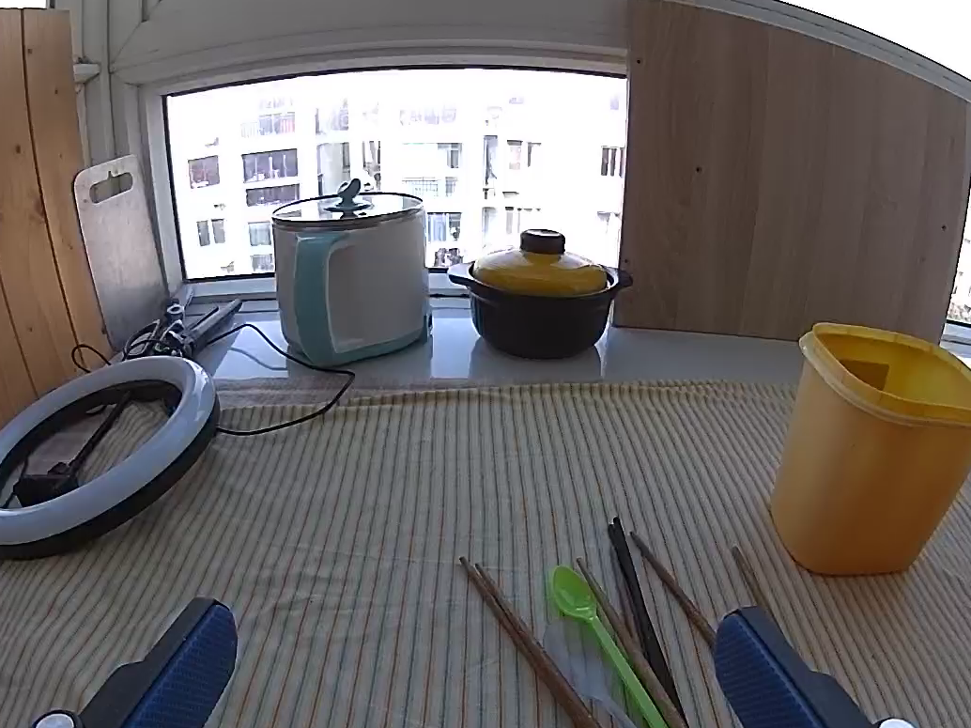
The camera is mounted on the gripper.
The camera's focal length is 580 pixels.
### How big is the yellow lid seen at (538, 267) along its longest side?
12.1 cm

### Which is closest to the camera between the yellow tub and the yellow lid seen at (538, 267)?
The yellow tub

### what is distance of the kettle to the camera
51.7 cm

